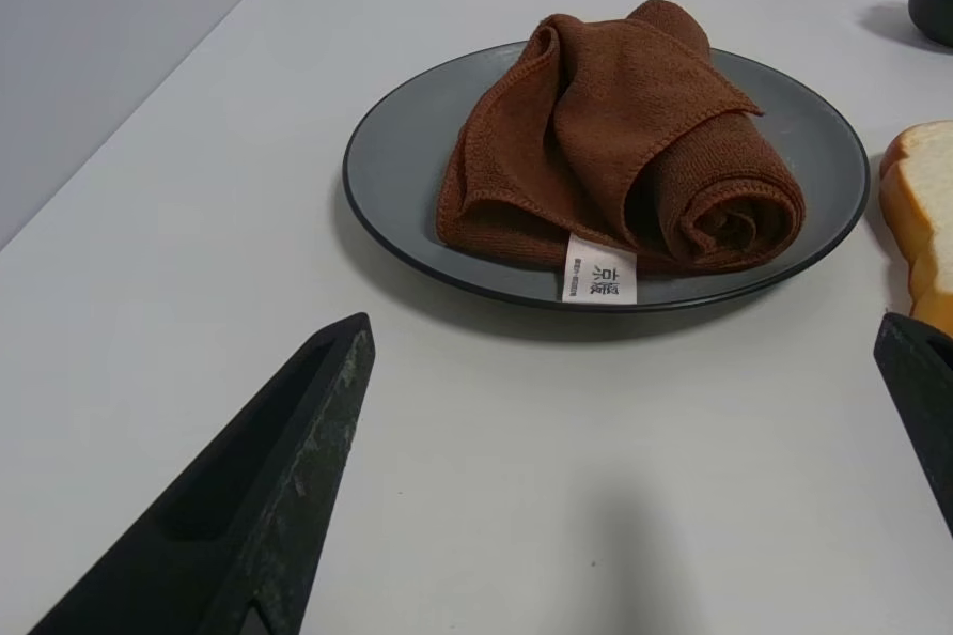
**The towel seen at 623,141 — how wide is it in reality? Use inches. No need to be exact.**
About 5 inches, judging by the image.

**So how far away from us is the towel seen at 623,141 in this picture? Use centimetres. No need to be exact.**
It's roughly 26 centimetres from the lens.

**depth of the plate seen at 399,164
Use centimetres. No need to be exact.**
It's about 31 centimetres away.

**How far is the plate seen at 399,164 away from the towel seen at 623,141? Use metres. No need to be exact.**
0.11 metres

